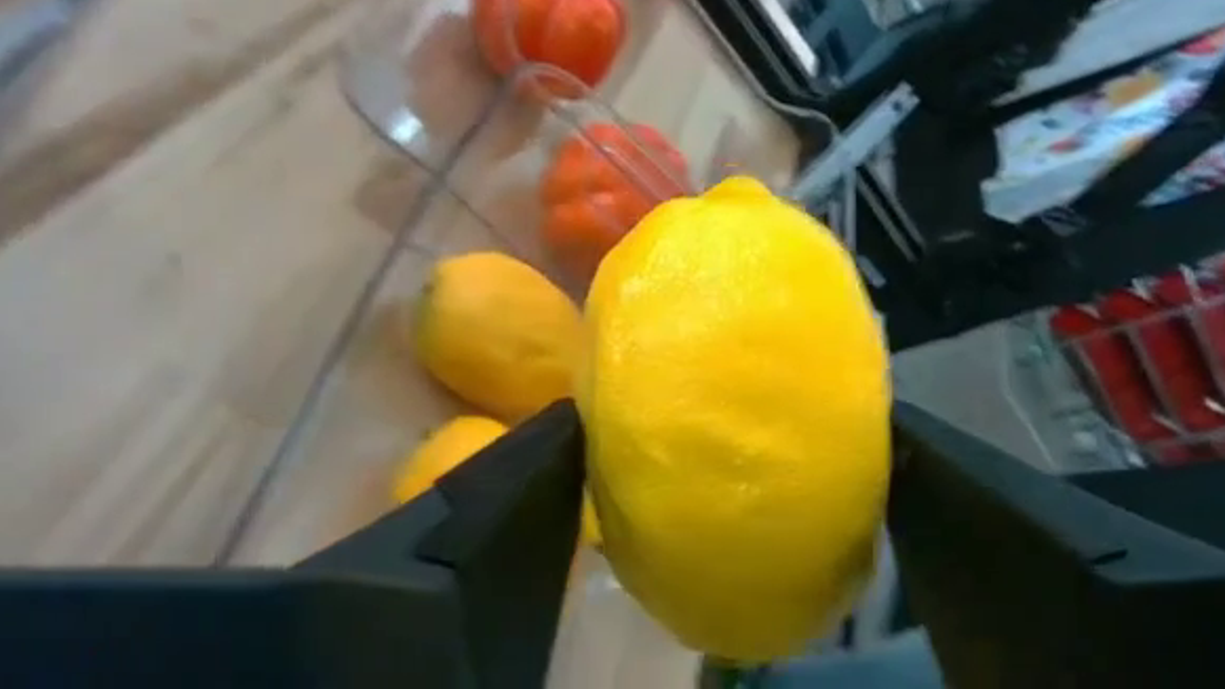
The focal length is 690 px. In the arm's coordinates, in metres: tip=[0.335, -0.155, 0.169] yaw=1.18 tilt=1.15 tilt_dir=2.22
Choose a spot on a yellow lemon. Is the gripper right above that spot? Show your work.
Yellow lemon: at (732, 416)
Going straight down, the gripper lands at: (280, 577)
Offset right in the image ≈ -0.020 m (measured in the arm's xy plane; from this camera angle, the point appears right of the landing spot)
Offset up in the image ≈ -0.008 m (measured in the arm's xy plane; from this camera angle, the point appears above the landing spot)
Image right, in the arm's axes = (cos(yaw), sin(yaw)) = (cos(1.18), sin(1.18)) = (0.381, 0.925)
Image up, in the arm's axes = (-sin(yaw), cos(yaw)) = (-0.925, 0.381)
Move = offset right × image right + offset up × image up = -0.020 × (0.381, 0.925) + (-0.008) × (-0.925, 0.381) = (0.000, -0.022) m
Target = tip + move = (0.335, -0.155) + (0.000, -0.022) = (0.335, -0.177) m
Length of the move = √(0.000² + (-0.022)²) = 0.022 m
Lined up (within 0.02 m)? 0.022 ≥ 0.02, so no
